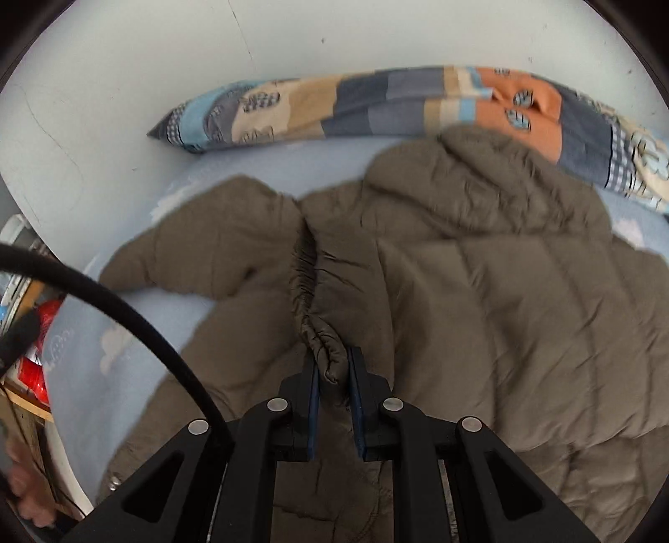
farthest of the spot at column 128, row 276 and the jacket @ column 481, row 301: the spot at column 128, row 276
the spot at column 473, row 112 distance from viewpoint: 0.314 m
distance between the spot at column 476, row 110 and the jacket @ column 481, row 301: 0.394 m
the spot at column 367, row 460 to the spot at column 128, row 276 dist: 0.401 m
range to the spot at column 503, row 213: 0.190 m
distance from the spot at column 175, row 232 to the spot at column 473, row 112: 0.508 m
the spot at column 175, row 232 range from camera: 0.295 m
